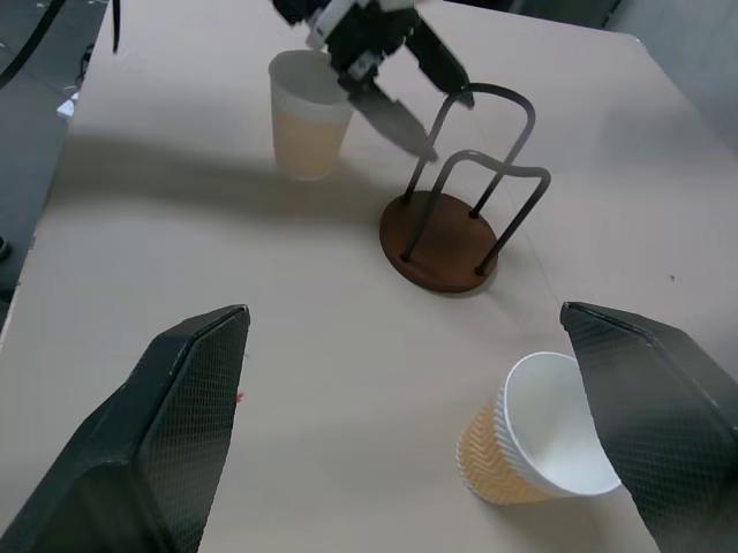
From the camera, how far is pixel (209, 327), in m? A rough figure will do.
0.08 m.
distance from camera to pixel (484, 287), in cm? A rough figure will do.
38 cm.
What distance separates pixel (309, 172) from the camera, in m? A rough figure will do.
0.40 m.
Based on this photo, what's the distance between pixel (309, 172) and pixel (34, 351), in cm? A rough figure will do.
24 cm.
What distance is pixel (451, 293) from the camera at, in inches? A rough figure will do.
14 in.
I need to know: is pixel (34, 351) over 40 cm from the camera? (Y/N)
N.
